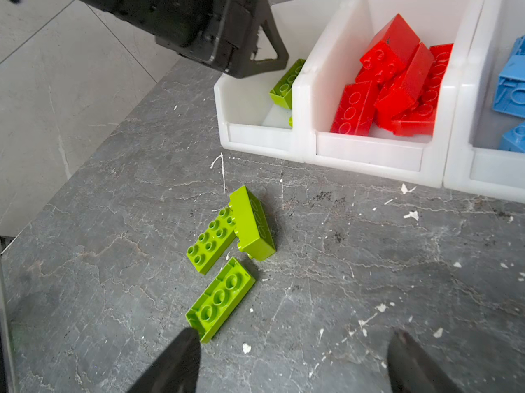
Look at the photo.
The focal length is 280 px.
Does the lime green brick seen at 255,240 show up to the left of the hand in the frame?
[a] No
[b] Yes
b
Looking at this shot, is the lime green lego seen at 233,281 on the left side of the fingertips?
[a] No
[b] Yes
b
